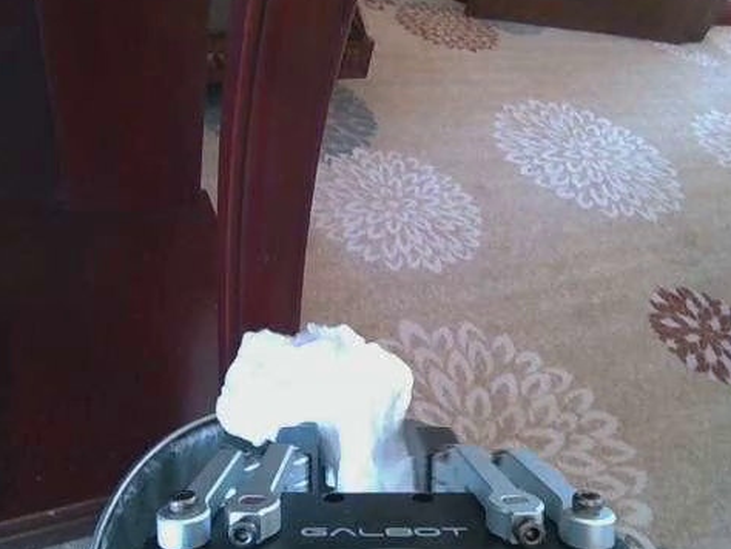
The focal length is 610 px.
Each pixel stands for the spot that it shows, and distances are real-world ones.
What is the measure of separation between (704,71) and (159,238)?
1.816m

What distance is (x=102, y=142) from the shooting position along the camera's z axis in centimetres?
73.8

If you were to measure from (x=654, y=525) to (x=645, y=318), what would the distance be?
37.8 cm

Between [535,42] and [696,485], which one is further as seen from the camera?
[535,42]

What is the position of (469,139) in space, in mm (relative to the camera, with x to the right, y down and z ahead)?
(219, -284, 1303)

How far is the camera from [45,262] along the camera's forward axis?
0.710 metres

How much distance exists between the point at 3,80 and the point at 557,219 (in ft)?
3.028

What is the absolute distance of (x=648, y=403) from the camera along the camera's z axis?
88.4cm

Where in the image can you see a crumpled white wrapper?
(313,387)

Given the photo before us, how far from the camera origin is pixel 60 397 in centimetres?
59.8

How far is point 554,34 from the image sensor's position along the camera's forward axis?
1864mm

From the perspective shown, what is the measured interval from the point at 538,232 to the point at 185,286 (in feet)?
2.183

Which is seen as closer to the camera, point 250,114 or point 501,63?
point 250,114

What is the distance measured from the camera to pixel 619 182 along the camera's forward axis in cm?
131.8

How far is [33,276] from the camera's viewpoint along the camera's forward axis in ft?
2.270

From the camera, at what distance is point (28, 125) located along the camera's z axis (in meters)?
0.688

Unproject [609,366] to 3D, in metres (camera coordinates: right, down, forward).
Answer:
(0.367, 0.139, 0.921)

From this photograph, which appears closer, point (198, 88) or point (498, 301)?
point (198, 88)
